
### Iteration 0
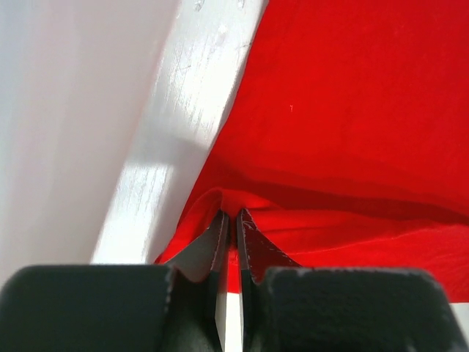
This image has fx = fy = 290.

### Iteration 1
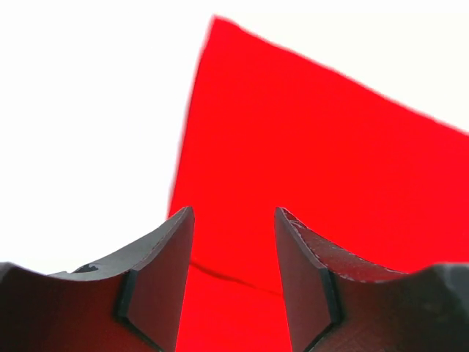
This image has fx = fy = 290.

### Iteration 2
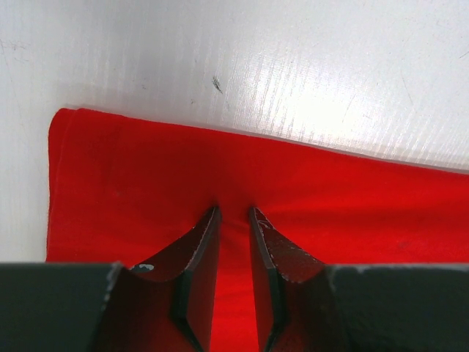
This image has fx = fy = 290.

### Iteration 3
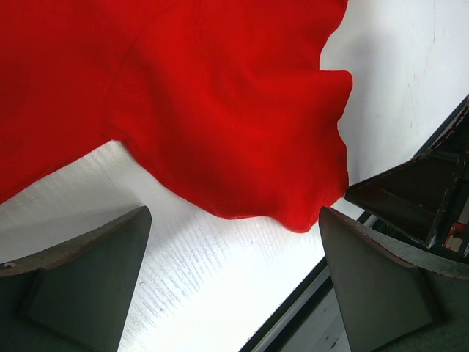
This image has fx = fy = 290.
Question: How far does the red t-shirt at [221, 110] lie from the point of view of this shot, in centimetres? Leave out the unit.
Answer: 15.9

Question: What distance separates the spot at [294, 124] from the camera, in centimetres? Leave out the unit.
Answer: 19.7

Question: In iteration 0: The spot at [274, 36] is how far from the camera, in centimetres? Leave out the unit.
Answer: 14.3

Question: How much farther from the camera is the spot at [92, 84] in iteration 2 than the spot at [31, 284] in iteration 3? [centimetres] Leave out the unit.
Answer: 6.0

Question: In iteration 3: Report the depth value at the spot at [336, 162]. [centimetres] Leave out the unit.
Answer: 23.8

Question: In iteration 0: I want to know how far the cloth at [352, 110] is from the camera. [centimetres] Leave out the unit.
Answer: 18.1

